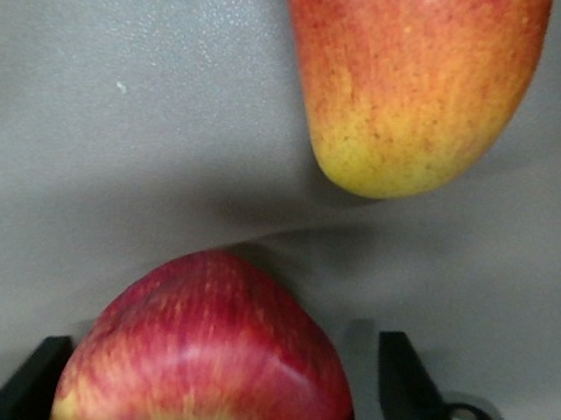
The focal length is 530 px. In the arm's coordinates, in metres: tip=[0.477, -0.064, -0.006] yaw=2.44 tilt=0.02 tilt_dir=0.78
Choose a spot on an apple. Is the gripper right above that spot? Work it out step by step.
Apple: pixel (199, 367)
Going straight down, the gripper lands at: (229, 345)
Error right in the image ≈ -0.002 m
Error up in the image ≈ 0.024 m (as if seen from straight overhead; perspective puts the point's pixel below the landing spot)
Image right, in the arm's axes = (cos(yaw), sin(yaw)) = (cos(2.44), sin(2.44)) = (-0.764, 0.645)
Image up, in the arm's axes = (-sin(yaw), cos(yaw)) = (-0.645, -0.764)
Move = error right × image right + error up × image up = -0.002 × (-0.764, 0.645) + 0.024 × (-0.645, -0.764) = (-0.014, -0.020) m
Goal = tip + move = (0.477, -0.064) + (-0.014, -0.020) = (0.463, -0.084) m
Length of the move = √((-0.014)² + (-0.020)²) = 0.024 m
Lined up (within 0.02 m)? 0.024 ≥ 0.02, so no
